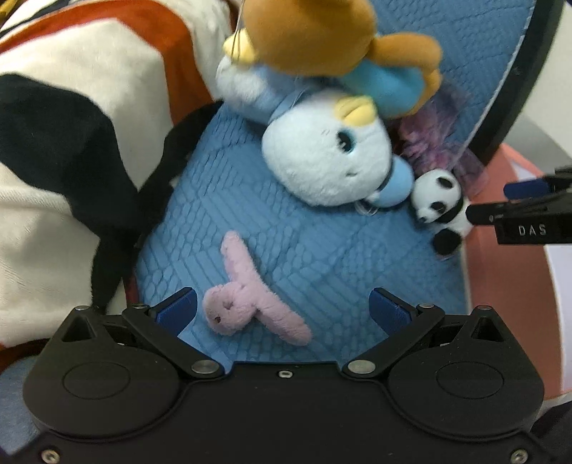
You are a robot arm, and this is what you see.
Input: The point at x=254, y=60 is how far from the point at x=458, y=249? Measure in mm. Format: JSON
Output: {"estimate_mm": 328}
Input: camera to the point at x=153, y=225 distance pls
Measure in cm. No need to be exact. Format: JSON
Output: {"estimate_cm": 24}
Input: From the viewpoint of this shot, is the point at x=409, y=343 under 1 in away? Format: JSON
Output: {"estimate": false}
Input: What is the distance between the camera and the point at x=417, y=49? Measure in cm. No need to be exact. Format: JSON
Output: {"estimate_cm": 17}
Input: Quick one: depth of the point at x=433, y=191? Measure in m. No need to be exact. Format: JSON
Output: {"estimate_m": 0.28}
